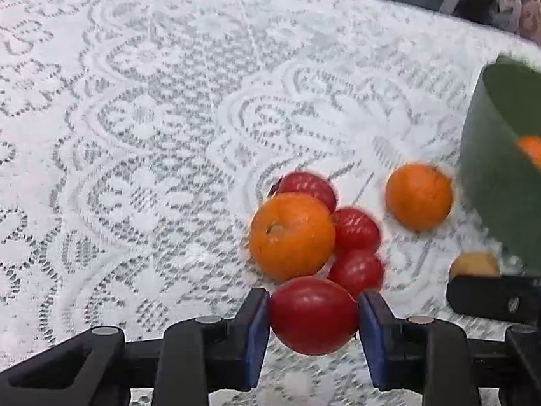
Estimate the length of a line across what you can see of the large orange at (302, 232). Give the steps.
True size ~ 4.3 cm
Endpoints: (248, 245), (333, 225)
Size in pixels = sqrt((333 - 248)**2 + (245 - 225)**2) = 87 px
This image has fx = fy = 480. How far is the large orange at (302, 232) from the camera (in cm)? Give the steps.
Depth = focal length * true size / size in pixels = 480 * 4.3 / 87 = 23.7 cm
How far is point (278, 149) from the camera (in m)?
0.320
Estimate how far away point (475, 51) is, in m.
0.593
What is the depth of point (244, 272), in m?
0.243
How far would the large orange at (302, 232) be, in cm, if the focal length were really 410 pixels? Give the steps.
Depth = focal length * true size / size in pixels = 410 * 4.3 / 87 = 20.3 cm
